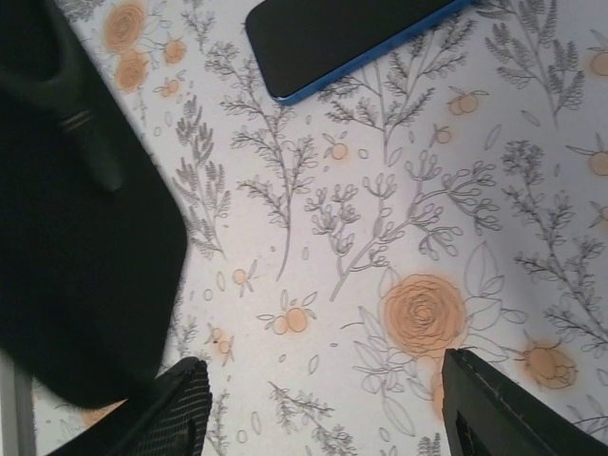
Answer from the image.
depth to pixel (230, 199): 24 cm
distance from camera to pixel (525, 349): 17 cm
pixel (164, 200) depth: 11 cm
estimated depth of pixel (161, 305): 8 cm
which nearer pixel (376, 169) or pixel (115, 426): pixel (115, 426)
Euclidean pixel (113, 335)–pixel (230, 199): 18 cm
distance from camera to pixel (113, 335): 7 cm
